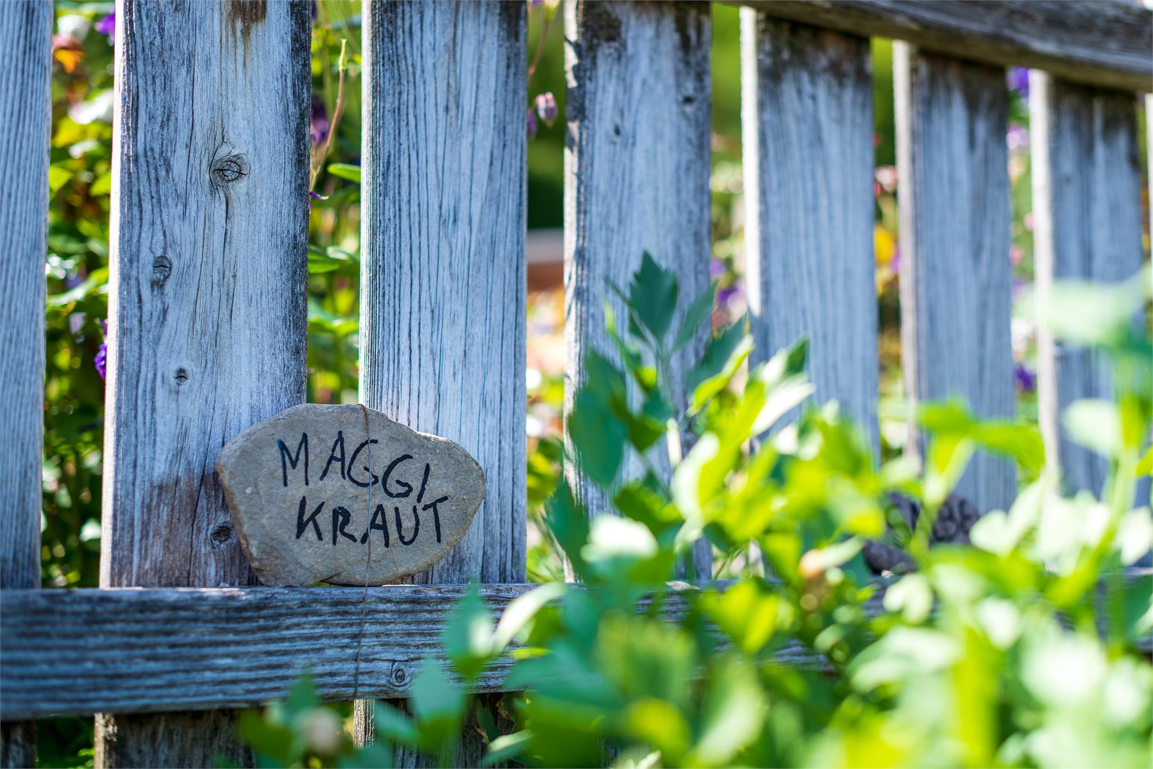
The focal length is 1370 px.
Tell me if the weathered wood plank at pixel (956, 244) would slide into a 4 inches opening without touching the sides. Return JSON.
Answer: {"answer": true}
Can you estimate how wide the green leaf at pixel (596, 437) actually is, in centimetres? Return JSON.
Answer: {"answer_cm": 2.3}
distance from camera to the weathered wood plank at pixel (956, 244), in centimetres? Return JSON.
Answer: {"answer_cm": 107.9}
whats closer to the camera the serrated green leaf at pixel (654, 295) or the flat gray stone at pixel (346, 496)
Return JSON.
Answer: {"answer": "serrated green leaf"}
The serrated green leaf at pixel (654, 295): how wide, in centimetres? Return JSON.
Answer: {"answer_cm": 2.3}
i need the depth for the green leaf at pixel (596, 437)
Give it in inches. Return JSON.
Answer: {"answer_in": 22.7}
